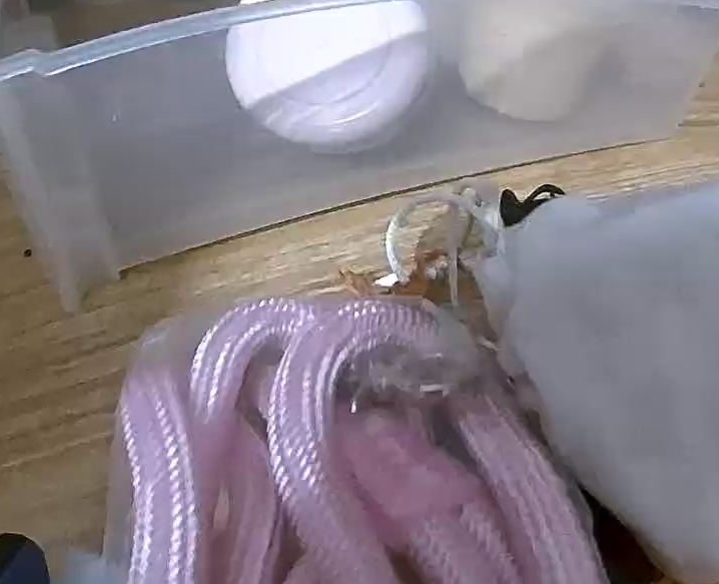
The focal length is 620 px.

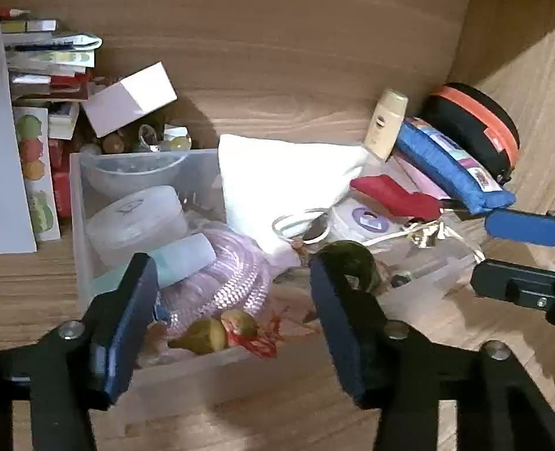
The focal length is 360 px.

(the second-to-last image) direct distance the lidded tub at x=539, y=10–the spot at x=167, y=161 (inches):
4.2
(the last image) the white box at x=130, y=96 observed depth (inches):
9.5
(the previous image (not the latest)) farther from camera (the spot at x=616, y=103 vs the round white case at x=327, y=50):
spot at x=616, y=103
